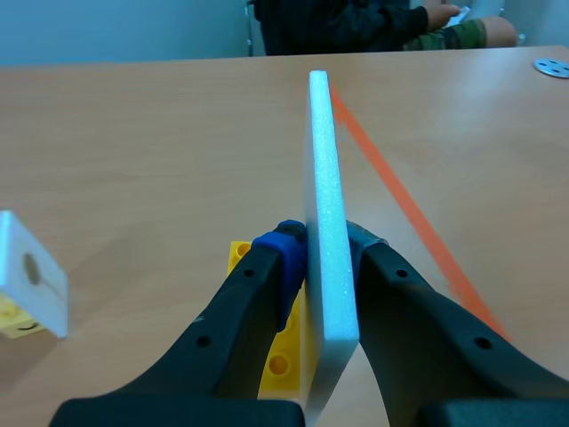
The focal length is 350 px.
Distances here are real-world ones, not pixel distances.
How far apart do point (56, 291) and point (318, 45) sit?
748 mm

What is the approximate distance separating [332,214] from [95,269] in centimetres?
26.7

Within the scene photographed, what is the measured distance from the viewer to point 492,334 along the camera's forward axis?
0.227 ft

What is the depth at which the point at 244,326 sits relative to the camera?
0.252 ft

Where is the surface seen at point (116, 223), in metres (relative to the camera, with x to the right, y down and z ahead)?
(-0.158, 0.003, 0.322)

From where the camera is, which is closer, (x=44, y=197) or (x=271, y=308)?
(x=271, y=308)

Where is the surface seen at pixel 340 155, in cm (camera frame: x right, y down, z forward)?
(6.3, -7.6, 41.0)

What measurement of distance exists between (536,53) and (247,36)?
705 mm

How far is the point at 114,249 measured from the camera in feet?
1.000

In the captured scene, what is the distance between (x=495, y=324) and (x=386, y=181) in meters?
0.176

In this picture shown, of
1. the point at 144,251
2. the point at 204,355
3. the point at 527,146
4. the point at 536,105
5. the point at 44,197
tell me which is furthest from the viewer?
the point at 536,105

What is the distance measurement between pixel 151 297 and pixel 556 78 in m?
0.708

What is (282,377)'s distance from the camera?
0.132m

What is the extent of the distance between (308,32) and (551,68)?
47.9 cm

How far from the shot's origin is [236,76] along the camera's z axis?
19.86 inches

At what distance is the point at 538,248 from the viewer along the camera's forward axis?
0.345m

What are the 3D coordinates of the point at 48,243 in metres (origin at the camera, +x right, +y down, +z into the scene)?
(-0.209, 0.020, 0.303)

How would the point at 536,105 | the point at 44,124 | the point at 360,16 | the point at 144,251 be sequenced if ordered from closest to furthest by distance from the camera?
the point at 144,251 → the point at 44,124 → the point at 536,105 → the point at 360,16

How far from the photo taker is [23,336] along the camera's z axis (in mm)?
252

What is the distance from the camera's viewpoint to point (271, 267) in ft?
0.317

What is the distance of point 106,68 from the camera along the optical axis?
494 mm

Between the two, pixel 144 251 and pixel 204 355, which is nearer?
pixel 204 355

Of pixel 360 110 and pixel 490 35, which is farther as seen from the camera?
pixel 490 35
